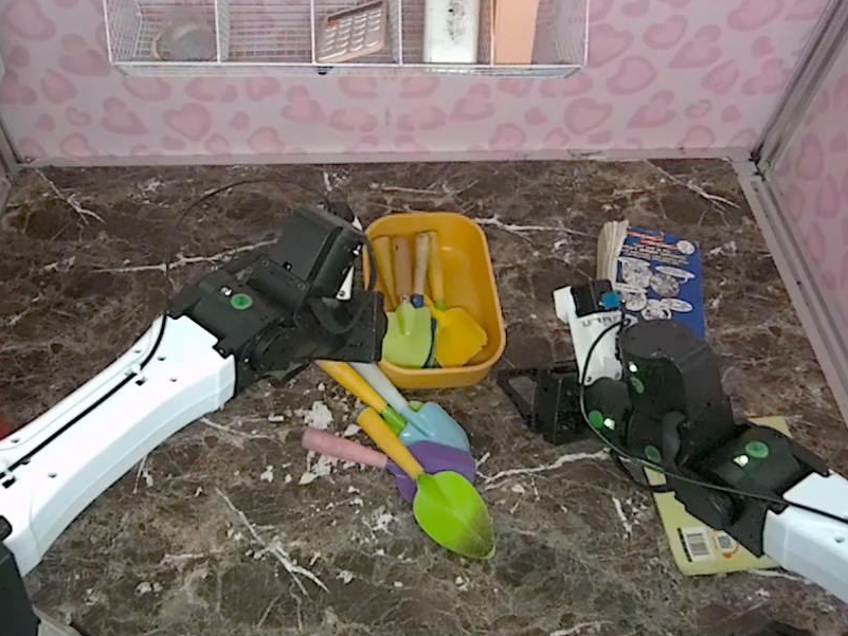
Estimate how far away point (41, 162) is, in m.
1.269
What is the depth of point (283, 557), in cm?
85.4
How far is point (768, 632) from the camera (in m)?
0.682
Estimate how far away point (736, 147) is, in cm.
127.2
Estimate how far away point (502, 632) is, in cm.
80.7
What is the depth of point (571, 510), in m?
0.889
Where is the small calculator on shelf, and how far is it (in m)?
(359, 30), 0.964 m
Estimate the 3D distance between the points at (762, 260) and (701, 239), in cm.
8.7
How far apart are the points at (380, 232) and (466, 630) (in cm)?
48.5
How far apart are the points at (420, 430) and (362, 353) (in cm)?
25.9
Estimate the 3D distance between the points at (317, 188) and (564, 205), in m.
0.371
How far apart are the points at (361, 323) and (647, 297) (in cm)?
49.7
